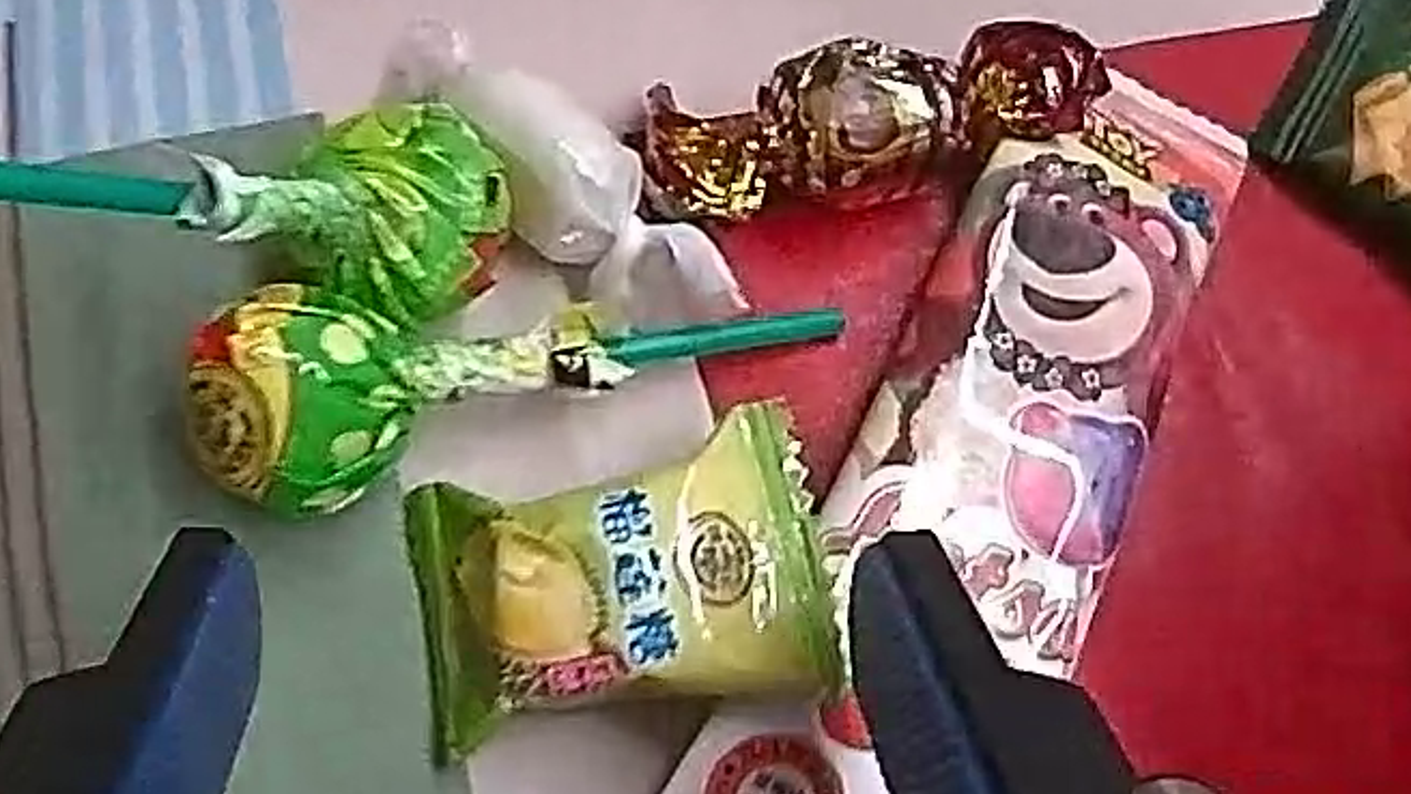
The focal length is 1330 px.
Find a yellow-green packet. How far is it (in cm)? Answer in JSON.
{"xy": [680, 579], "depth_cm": 12.6}
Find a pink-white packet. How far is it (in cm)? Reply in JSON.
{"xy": [1003, 433], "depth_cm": 13.9}
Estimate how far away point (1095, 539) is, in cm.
13.6
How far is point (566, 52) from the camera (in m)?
0.175
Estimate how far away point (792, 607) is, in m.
0.128
